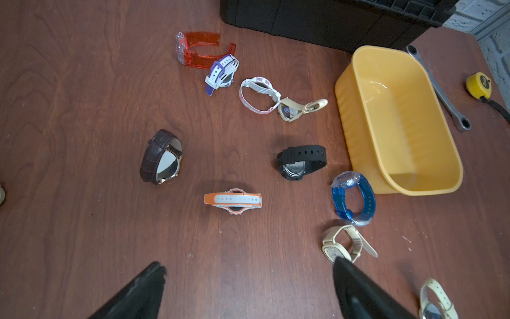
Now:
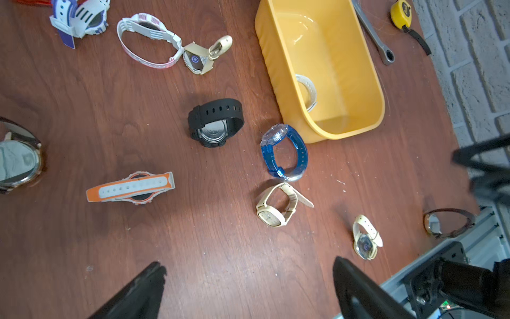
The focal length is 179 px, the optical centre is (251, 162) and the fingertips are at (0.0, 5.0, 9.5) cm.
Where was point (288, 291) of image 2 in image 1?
out of view
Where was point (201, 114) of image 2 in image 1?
[294, 154]
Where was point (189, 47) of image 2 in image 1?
[284, 101]
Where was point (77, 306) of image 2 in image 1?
[177, 283]
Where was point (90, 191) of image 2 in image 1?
[208, 196]
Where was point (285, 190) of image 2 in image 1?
[350, 232]
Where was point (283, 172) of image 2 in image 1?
[351, 215]
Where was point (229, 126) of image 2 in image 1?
[307, 166]
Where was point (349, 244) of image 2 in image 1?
[414, 309]
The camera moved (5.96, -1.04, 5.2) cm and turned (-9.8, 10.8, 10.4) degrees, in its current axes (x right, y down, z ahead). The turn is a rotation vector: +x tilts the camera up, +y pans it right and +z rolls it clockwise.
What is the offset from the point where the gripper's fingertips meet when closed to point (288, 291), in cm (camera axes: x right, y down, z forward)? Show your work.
Match in image 1: out of view, so can't triangulate
Depth by eye ≈ 24.5 cm
Right of the camera ≈ 5.1 cm
Down from the camera ≈ 16.6 cm
Offset = (right, down, depth) - fingertips = (5.1, 16.6, 24.5) - (0.0, 5.0, 9.5) = (5.1, 11.6, 15.0) cm
Between the fingers? no
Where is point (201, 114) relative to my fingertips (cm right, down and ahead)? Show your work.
Match in image 1: (294, 154)
Lens distortion: small
Without the rotation = (294, 154) rotated by (9.8, -10.8, -10.4) degrees = (255, 119)
Shift in x = 255 - 201 = 54 px
Pixels from centre = 255 - 251 = 4 px
Depth = (focal length × move right - pixels from centre × move ahead) / shift = (179 × 5.96 - 4 × 5.2) / 54 = (1066.84 - 20.8) / 54 = 1046.04 / 54 = 19.4 cm
Right of the camera ≈ -5.5 cm
Down from the camera ≈ -4.8 cm
Offset = (right, down, depth) - fingertips = (-5.5, -4.8, 19.4) - (0.0, 5.0, 9.5) = (-5.5, -9.8, 9.9) cm
Between the fingers? no
